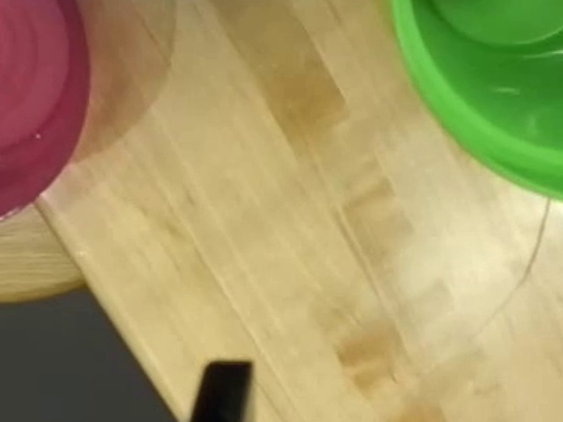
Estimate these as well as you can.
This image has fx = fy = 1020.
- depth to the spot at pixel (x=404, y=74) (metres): 0.383
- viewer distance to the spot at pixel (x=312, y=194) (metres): 0.399
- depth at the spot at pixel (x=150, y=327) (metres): 0.422
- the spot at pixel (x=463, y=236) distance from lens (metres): 0.397
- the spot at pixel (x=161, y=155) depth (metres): 0.401
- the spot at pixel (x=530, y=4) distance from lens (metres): 0.366
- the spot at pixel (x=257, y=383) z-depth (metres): 0.424
